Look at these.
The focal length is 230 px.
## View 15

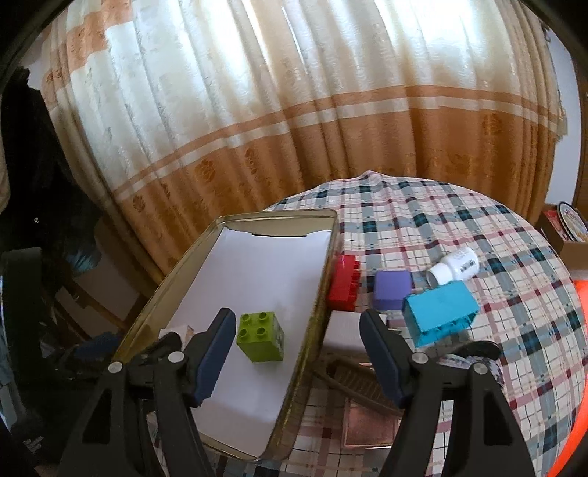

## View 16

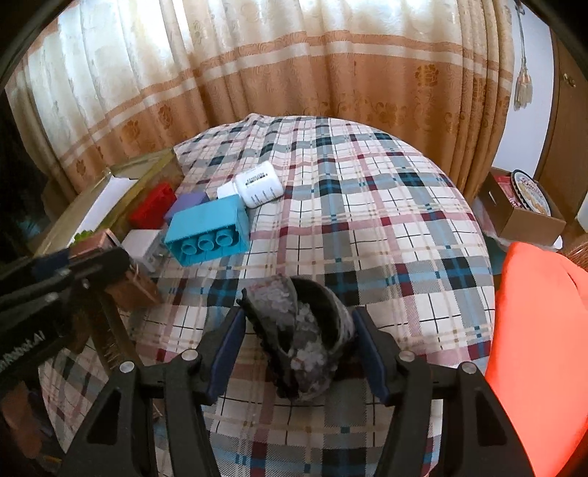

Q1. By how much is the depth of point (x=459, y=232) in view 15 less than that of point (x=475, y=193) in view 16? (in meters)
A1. 0.345

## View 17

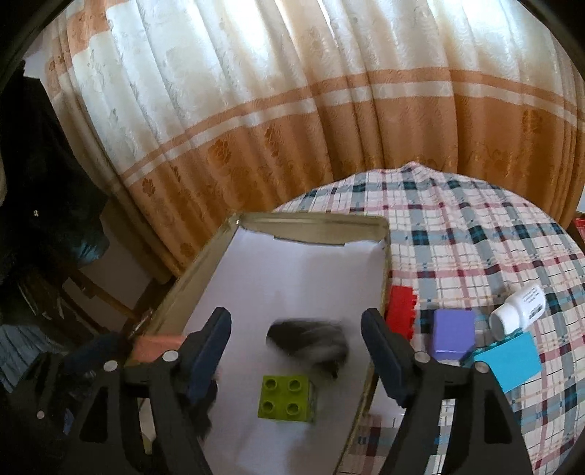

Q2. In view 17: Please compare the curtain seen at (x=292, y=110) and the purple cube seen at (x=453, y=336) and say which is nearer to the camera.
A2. purple cube

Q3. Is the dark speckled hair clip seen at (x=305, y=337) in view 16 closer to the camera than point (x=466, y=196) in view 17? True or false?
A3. true

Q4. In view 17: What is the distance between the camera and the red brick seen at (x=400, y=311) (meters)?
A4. 0.156

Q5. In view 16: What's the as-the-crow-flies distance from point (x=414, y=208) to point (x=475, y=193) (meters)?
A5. 0.719

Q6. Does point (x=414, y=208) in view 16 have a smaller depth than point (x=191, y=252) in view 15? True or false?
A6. true

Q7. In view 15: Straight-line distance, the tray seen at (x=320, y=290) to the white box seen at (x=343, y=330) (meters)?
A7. 0.042

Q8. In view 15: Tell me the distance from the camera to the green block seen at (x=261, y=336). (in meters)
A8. 0.171

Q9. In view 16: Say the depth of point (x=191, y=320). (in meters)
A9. 0.142

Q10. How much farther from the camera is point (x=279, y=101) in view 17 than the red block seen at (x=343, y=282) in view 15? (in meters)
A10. 0.262

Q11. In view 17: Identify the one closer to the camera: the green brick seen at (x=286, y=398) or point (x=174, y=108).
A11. green brick seen at (x=286, y=398)

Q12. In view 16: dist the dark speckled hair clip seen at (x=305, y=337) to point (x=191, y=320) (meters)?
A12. 0.091

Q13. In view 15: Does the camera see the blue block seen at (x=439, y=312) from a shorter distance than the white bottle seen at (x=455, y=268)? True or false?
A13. true

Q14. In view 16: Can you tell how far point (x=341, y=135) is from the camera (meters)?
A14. 0.275

